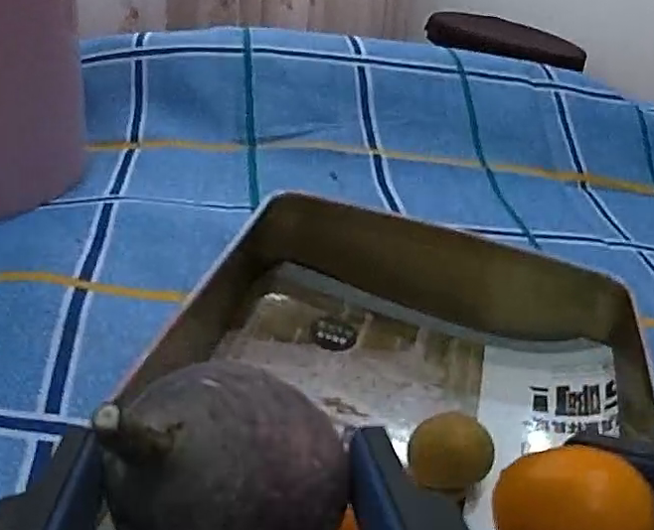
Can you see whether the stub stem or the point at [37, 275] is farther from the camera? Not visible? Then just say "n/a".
point at [37, 275]
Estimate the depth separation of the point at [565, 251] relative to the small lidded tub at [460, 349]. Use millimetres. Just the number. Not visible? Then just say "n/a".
n/a
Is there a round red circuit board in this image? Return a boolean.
False
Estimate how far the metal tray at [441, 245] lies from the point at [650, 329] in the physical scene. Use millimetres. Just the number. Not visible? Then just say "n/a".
133
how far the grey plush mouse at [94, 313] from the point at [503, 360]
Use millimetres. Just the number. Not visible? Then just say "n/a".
n/a
